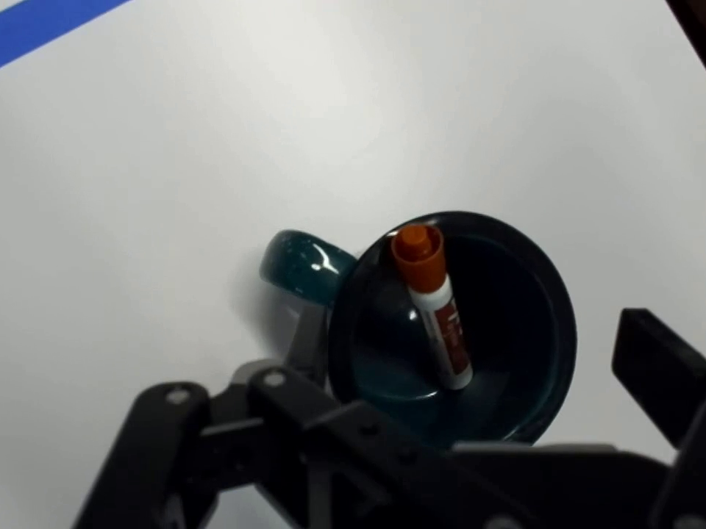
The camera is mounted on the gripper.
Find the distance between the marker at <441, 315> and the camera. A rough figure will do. I'd estimate 217 millimetres.
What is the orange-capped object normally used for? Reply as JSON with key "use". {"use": "writing or drawing"}
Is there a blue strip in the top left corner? Yes, there is.
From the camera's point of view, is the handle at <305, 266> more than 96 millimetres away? Yep
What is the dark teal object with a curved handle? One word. Mug
